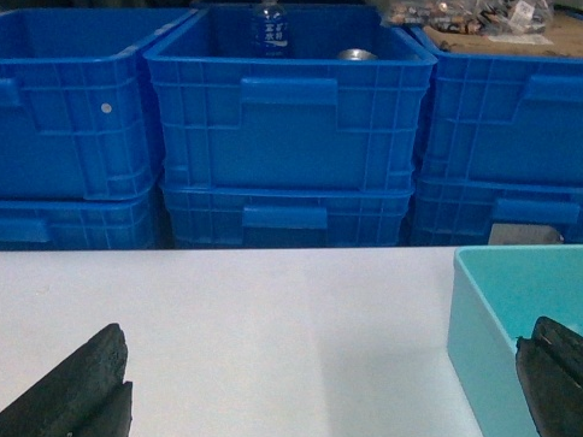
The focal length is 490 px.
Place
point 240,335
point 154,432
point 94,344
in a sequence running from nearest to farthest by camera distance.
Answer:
point 94,344
point 154,432
point 240,335

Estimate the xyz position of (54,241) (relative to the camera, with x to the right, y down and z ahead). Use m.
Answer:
(-0.284, 0.028, 0.581)

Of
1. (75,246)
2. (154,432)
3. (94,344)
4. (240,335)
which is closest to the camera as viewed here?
(94,344)

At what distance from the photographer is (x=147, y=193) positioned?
1.894 feet

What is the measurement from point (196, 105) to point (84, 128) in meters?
0.12

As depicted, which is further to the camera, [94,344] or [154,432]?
[154,432]

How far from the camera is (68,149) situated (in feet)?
1.73

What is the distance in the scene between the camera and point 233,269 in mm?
543

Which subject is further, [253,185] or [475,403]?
[253,185]

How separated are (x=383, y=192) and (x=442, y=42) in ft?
0.65

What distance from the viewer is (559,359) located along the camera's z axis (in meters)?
0.09

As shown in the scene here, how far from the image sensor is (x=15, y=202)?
559 millimetres

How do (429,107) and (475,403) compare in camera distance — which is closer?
(475,403)

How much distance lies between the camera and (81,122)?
0.51m

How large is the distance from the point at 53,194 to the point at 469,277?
45.5 centimetres

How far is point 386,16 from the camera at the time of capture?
0.74 metres

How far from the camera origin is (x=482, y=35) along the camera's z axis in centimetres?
72.3

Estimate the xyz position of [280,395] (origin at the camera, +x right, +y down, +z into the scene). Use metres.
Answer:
(-0.009, 0.145, 0.396)

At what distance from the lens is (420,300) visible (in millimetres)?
500

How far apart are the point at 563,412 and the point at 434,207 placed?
0.58 m

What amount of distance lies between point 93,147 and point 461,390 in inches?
17.14

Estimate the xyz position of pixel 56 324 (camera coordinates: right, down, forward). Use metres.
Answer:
(-0.228, 0.103, 0.468)

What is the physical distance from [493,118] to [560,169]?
4.57 inches
